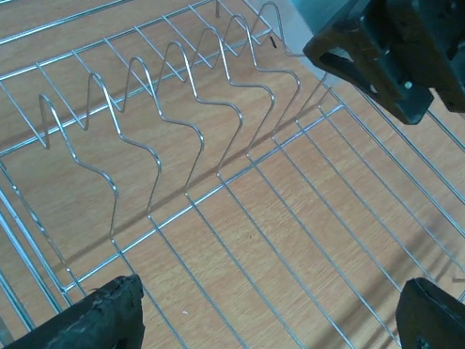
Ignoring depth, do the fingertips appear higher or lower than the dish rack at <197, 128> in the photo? Lower.
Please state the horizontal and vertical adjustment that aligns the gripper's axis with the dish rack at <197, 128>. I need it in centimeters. Left: 6.8 centimeters, then down: 4.1 centimeters.
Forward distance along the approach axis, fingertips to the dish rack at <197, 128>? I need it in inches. 9.5 inches.
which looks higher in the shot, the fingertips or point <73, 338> The fingertips.
